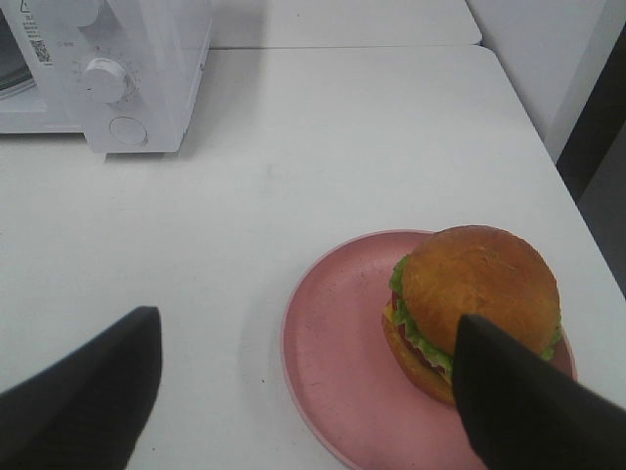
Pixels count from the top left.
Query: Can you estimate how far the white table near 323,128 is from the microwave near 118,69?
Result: 22.3 centimetres
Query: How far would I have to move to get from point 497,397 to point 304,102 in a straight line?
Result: 52.9 centimetres
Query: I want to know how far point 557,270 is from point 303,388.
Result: 23.9 centimetres
